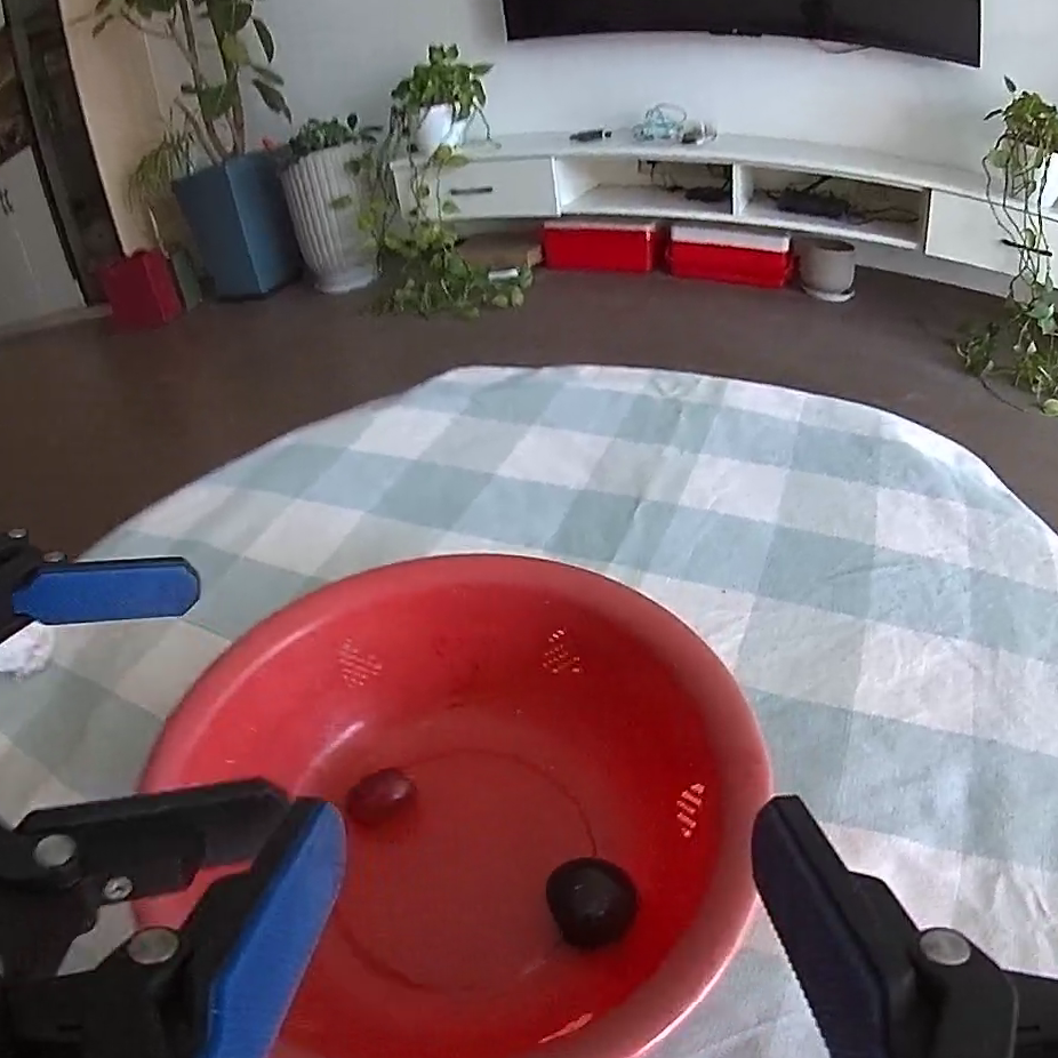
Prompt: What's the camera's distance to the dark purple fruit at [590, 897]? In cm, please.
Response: 20 centimeters.

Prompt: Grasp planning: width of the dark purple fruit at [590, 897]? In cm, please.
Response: 3 centimeters.

